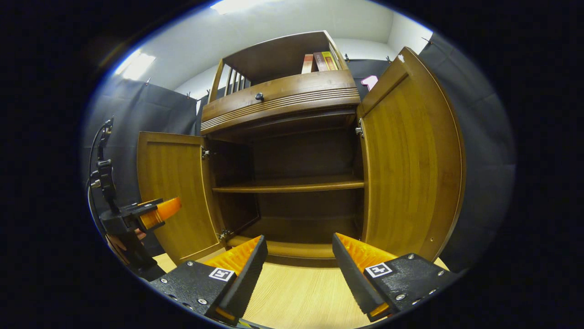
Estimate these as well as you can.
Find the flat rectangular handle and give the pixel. I can't see the flat rectangular handle here.
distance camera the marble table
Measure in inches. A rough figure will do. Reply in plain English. I can't tell, because I don't see any marble table.
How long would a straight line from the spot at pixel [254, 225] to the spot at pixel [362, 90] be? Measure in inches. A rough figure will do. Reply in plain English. They're about 49 inches apart.
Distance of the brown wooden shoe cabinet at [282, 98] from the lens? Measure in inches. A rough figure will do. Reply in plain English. That's 16 inches.
